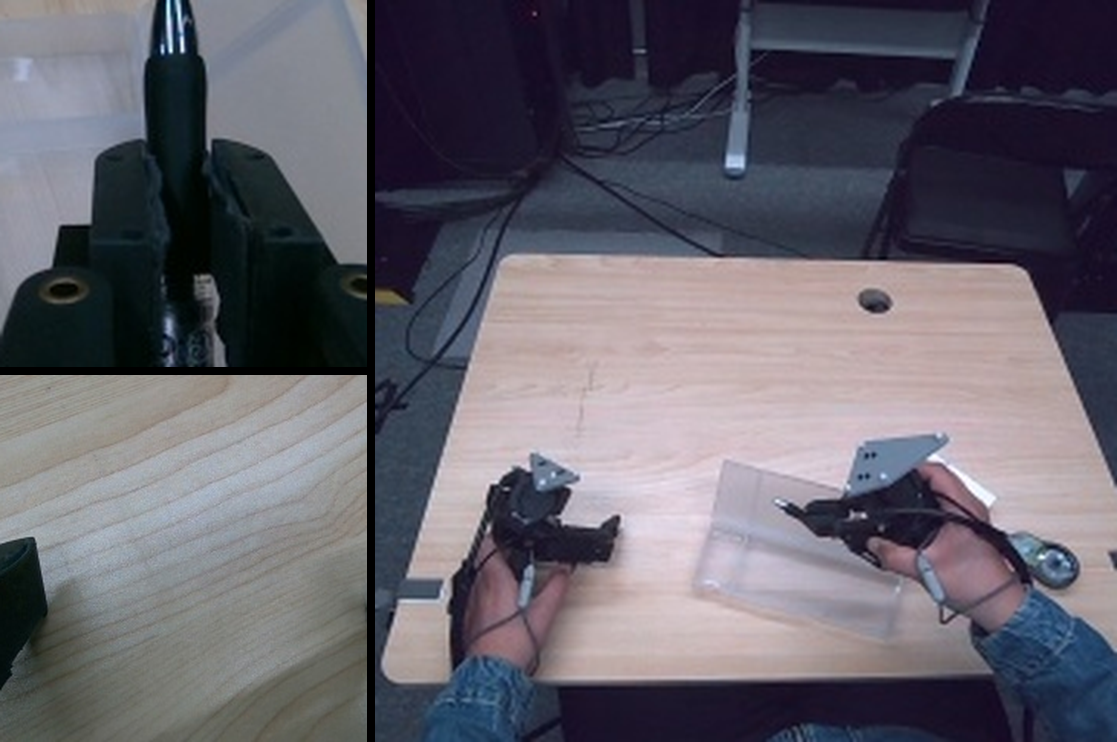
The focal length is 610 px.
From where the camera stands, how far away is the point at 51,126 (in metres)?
0.206

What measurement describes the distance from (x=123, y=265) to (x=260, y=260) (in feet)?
0.057

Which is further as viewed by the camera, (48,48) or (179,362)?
(48,48)

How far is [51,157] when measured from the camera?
0.205 meters

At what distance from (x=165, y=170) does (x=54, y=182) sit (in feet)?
0.358

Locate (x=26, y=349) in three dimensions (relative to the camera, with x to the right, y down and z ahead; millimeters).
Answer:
(-16, 17, 61)

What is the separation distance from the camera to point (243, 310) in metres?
0.081

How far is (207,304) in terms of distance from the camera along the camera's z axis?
9.8cm

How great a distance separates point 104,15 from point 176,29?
0.436 ft

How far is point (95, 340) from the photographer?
6.3cm

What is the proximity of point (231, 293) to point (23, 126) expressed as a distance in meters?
0.140

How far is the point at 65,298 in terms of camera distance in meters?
0.070

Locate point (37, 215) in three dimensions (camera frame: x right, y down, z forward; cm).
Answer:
(-4.8, 1.0, 19.5)

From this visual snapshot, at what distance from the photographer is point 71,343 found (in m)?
0.063

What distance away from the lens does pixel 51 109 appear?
21.2cm

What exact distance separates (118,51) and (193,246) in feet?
0.471

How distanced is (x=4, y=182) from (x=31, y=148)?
1.5 centimetres

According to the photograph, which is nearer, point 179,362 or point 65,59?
point 179,362

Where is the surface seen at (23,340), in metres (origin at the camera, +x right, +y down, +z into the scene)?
(-0.017, 0.016, 0.062)

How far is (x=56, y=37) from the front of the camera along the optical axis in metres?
0.217
